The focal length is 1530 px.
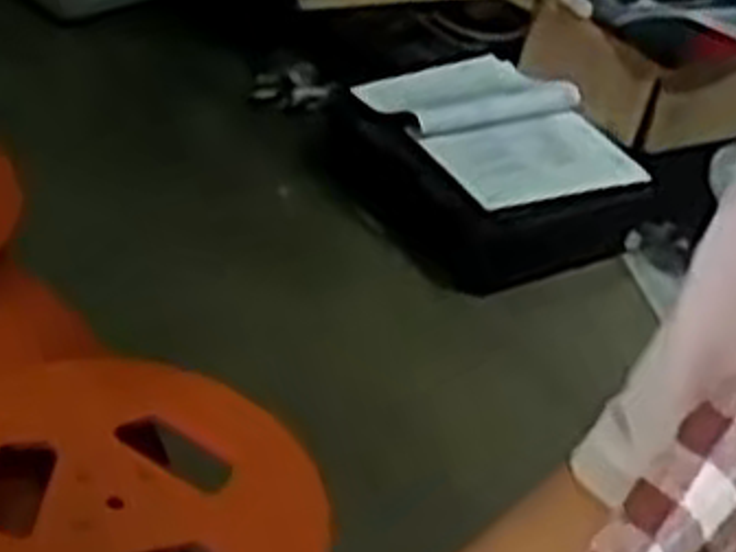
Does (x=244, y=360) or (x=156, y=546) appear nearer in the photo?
(x=156, y=546)

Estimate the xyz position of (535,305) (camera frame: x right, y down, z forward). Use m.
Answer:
(0.211, 0.037, 1.960)

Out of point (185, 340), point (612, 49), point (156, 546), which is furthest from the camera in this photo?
point (612, 49)

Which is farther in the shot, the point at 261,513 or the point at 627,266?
the point at 627,266

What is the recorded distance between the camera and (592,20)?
2.05 meters

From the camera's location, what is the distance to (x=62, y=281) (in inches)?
71.01

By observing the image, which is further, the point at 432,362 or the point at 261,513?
the point at 432,362

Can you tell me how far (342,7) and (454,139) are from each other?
11.82 inches

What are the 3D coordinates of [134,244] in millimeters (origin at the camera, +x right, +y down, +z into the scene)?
(-285, -39, 1858)

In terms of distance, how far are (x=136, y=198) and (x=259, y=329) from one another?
251 mm

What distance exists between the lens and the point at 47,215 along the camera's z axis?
182.0cm

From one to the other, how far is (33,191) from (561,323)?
675mm

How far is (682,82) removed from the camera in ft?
6.58

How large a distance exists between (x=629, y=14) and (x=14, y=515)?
1323mm

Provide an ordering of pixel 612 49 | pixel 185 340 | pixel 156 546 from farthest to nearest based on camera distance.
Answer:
1. pixel 612 49
2. pixel 185 340
3. pixel 156 546

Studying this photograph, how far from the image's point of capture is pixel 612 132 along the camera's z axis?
80.49 inches

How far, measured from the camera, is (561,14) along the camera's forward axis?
6.875 feet

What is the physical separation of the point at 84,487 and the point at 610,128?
1234 mm

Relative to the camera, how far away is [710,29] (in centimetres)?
209.0

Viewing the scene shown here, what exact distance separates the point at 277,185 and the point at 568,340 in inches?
17.07

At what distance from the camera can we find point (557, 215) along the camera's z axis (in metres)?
1.99

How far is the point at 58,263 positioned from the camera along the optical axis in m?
1.81

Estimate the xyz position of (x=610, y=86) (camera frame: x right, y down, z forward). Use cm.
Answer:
(31.4, -24.7, 201.4)
